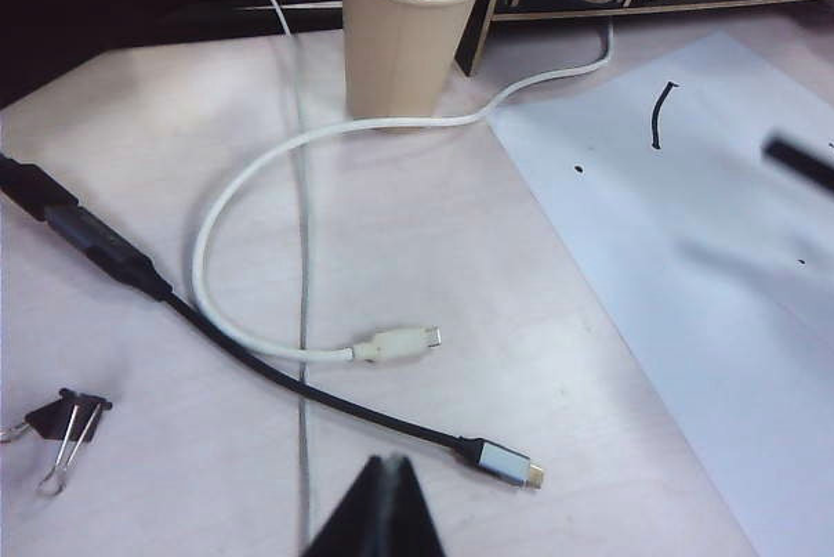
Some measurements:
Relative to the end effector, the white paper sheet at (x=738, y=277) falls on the right.
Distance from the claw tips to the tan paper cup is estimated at 9.8 in.
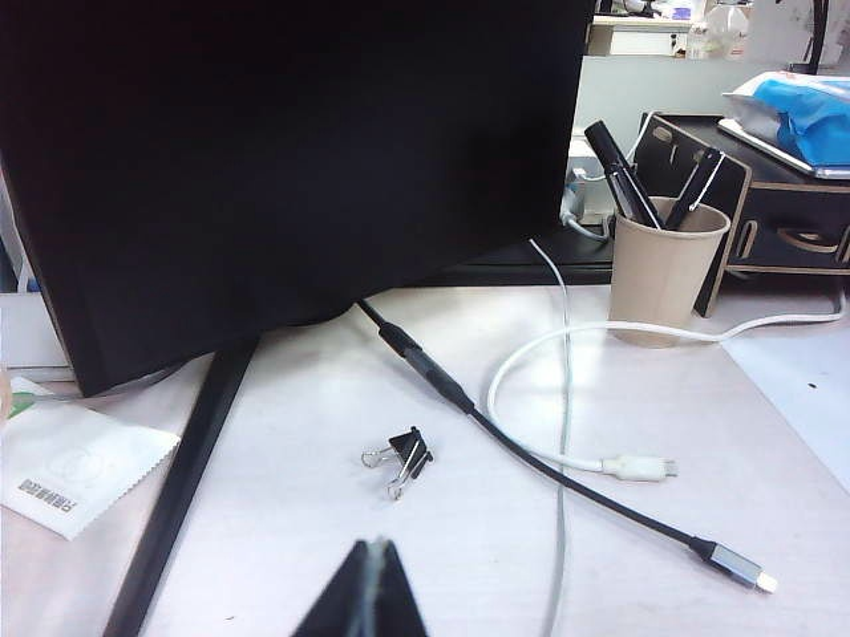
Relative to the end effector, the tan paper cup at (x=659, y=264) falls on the right.
